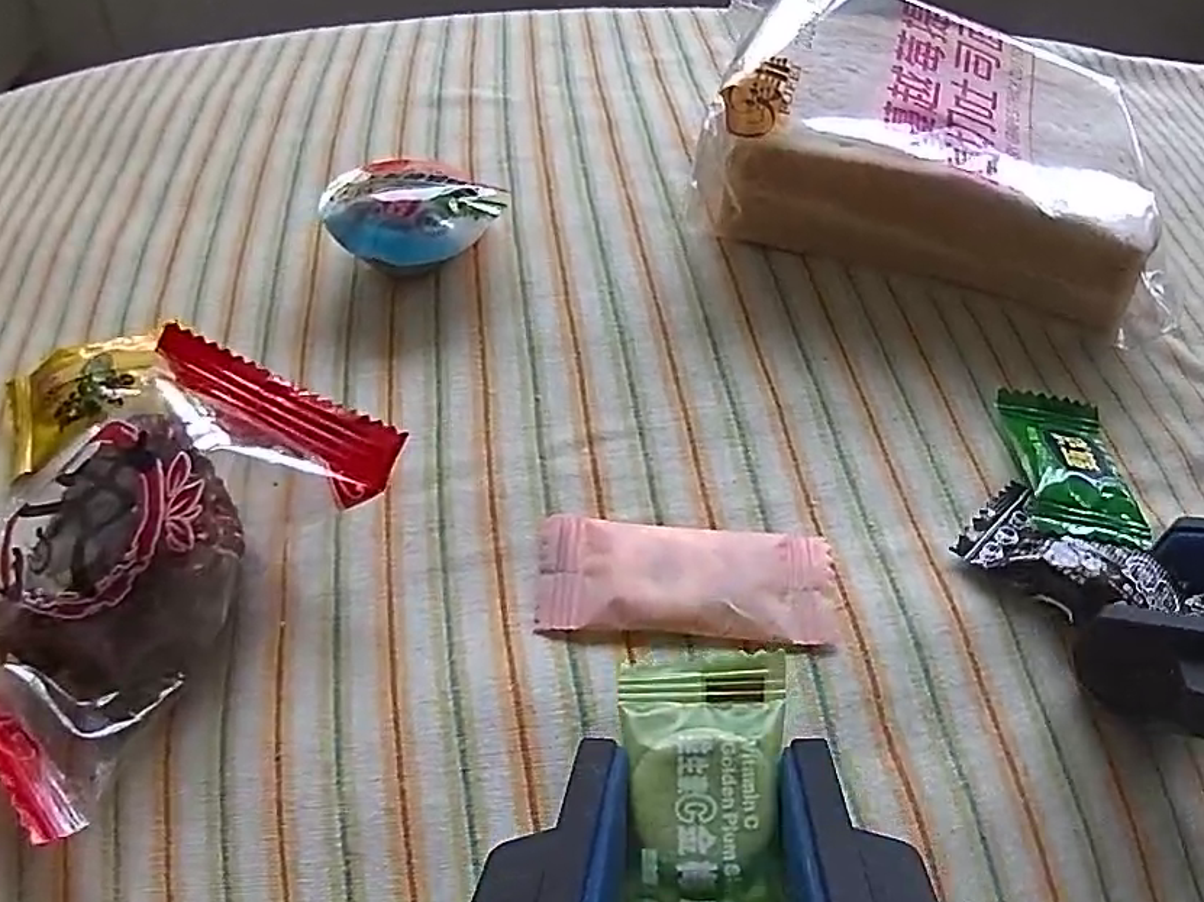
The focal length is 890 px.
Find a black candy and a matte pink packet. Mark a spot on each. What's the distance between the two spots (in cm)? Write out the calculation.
Black candy: at (1052, 558), depth ≈ 14.9 cm
Matte pink packet: at (686, 581), depth ≈ 14.5 cm
Gap across the image ≈ 6.4 cm
Depth gap = 14.9 − 14.5 = 0.4 cm
Distance = √(gap across the image² + depth gap²) = √(6.4² + 0.4²) = 6.4 cm
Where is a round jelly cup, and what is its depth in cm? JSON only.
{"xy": [406, 229], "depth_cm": 16.7}
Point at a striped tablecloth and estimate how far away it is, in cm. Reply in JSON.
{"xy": [487, 329], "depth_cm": 17.6}
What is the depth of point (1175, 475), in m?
0.178
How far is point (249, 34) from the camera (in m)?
0.532
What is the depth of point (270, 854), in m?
0.111
